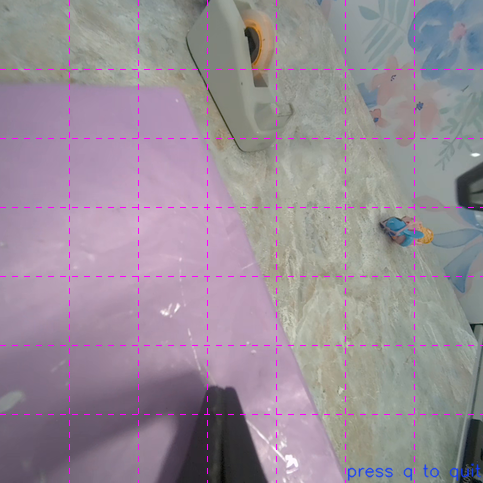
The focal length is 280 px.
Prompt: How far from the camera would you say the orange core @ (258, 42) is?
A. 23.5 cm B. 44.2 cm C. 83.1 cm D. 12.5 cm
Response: A

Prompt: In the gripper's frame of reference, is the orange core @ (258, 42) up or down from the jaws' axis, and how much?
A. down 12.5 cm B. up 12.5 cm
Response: B

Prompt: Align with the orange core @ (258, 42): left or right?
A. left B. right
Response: B

